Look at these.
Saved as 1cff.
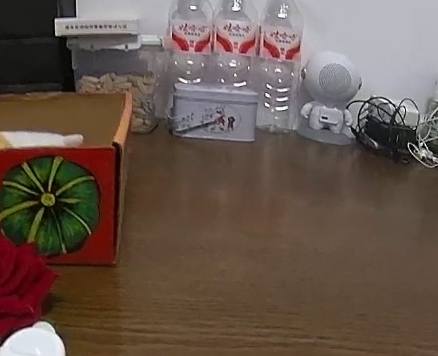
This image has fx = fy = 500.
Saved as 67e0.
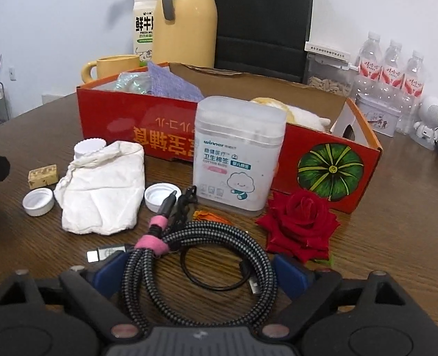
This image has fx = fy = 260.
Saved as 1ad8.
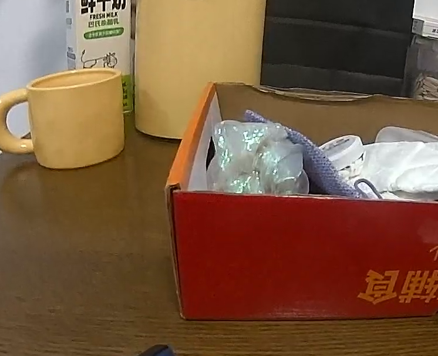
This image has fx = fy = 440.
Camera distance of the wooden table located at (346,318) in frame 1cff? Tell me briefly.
I'd estimate 25.6 centimeters.

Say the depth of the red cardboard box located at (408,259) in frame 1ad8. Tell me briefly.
It's about 18.4 centimeters away.

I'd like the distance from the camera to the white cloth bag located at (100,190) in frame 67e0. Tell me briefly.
Close to 19.3 centimeters.

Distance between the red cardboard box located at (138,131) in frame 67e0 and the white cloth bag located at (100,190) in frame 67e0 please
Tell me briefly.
Roughly 8.8 centimeters.

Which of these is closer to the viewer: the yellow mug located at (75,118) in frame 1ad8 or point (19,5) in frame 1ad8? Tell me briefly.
Should be the yellow mug located at (75,118) in frame 1ad8.

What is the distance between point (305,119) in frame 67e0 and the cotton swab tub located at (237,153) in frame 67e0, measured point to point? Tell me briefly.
Best guess: 16.2 centimeters.

